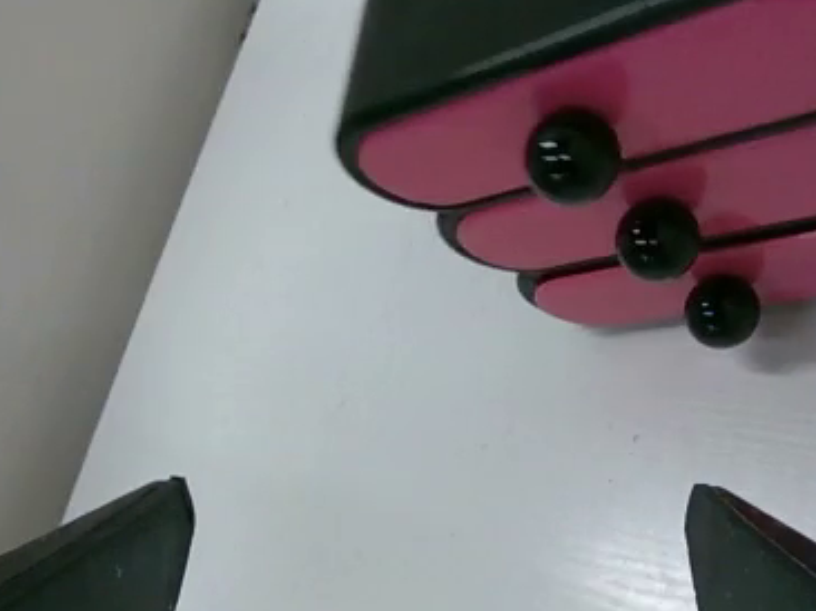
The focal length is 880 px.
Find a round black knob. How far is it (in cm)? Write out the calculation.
Position in the image: (574, 152)
Opposite edges: (574, 110), (574, 204)
Span in the image = 204 - 110 = 94 px
Real span ≈ 2.7 cm
Depth = focal length × real span / span in the image = 880 × 2.7 / 94 = 25.3 cm
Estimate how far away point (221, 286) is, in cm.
65.6
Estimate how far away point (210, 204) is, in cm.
70.7
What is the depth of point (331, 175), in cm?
60.9
